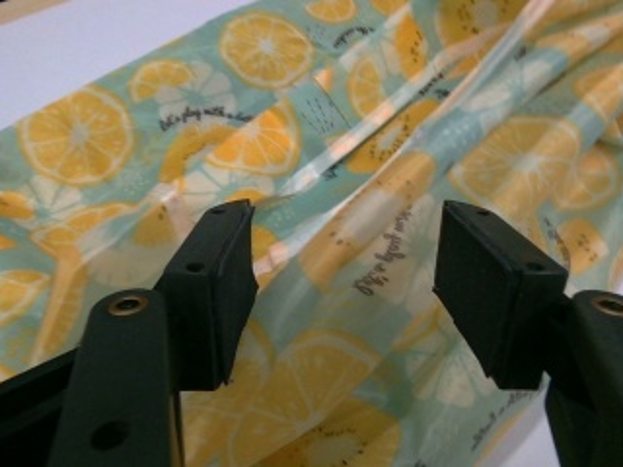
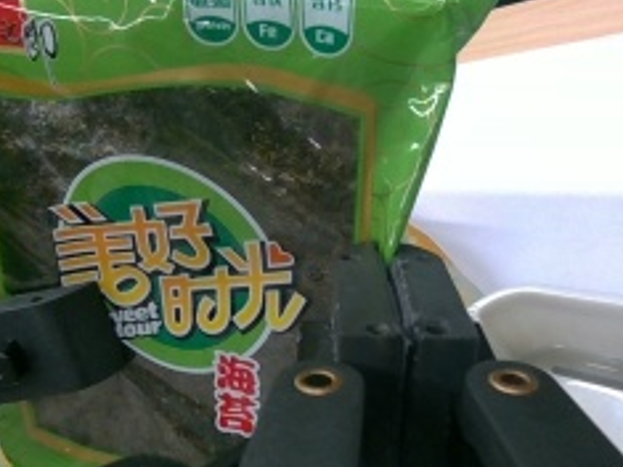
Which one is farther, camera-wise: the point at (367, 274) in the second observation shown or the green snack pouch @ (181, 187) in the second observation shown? The green snack pouch @ (181, 187) in the second observation shown, by depth.
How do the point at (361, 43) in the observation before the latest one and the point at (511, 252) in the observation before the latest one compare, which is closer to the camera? The point at (511, 252) in the observation before the latest one.
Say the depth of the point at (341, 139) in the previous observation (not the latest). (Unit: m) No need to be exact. The point at (341, 139) in the previous observation (not the latest) sits about 0.20 m away.
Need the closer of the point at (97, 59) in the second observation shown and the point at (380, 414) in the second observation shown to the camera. The point at (380, 414) in the second observation shown, I think.
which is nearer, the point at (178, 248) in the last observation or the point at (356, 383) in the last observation The point at (356, 383) in the last observation sits closer.
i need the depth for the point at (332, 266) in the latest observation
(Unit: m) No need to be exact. It's 0.12 m away.
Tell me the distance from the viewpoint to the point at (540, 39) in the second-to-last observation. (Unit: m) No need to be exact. 0.16 m or so.
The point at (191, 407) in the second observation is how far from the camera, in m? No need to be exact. It's roughly 0.13 m from the lens.
